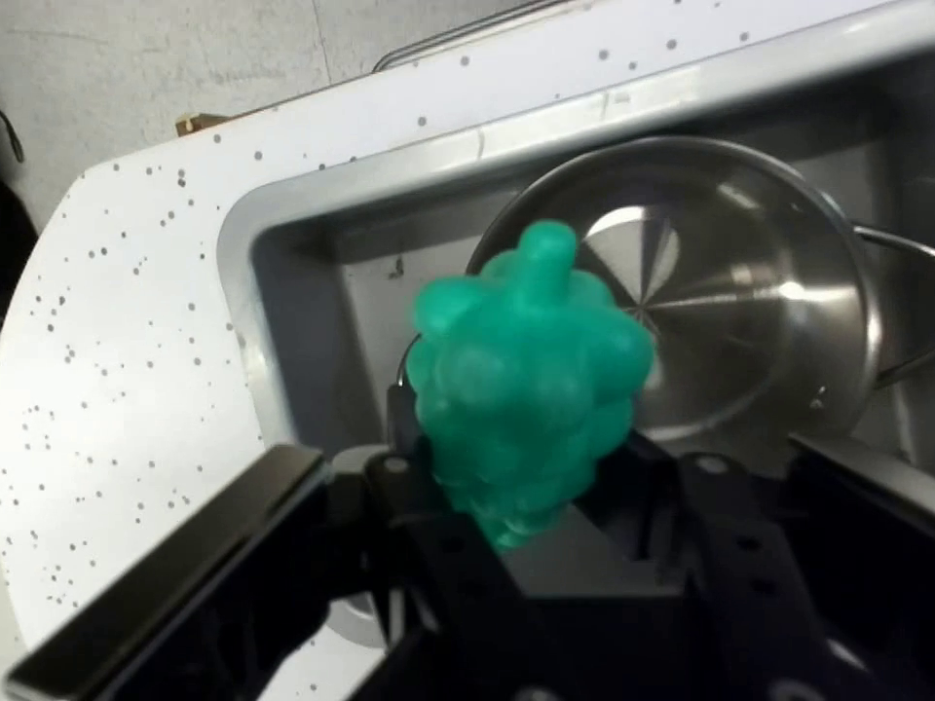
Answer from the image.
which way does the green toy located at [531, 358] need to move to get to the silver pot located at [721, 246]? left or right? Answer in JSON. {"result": "right"}
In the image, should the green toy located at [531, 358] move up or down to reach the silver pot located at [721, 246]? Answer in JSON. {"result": "up"}
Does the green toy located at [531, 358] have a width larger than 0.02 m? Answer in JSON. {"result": true}
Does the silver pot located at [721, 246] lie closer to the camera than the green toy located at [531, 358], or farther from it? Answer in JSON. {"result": "farther"}
